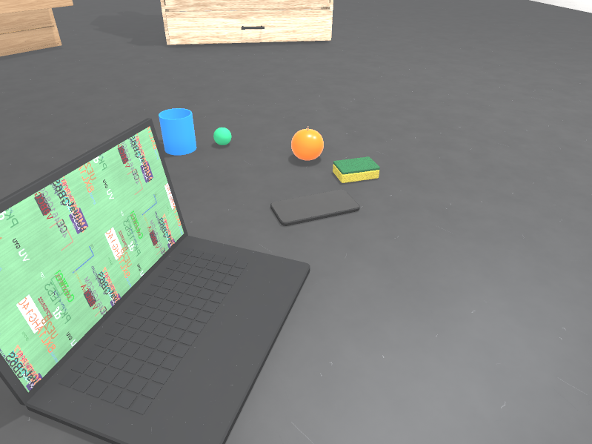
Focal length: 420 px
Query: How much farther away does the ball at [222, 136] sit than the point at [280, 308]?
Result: 0.436 metres.
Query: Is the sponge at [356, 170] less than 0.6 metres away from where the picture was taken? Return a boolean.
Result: False
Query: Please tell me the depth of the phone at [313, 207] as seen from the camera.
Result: 0.789 metres.
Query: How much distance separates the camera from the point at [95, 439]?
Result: 0.432 metres.
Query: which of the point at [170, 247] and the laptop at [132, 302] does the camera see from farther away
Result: The point at [170, 247].
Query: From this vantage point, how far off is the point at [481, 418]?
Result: 0.455 metres.
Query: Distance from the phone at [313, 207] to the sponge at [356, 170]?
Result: 0.148 metres.
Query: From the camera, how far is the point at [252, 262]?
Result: 0.648 metres.
